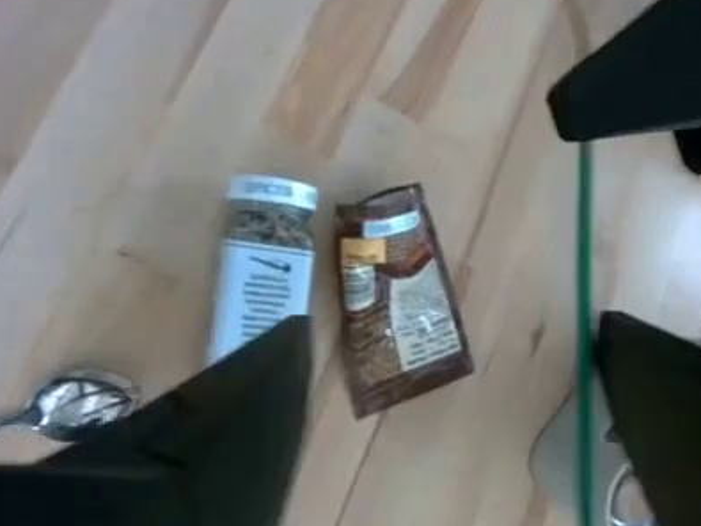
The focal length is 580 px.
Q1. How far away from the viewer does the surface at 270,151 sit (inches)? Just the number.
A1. 12.6

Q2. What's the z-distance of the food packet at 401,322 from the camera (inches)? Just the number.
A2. 13.2

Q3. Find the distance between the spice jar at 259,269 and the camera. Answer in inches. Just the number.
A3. 10.9

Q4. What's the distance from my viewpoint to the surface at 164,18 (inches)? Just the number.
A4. 12.0

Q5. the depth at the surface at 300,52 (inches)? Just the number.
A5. 12.8

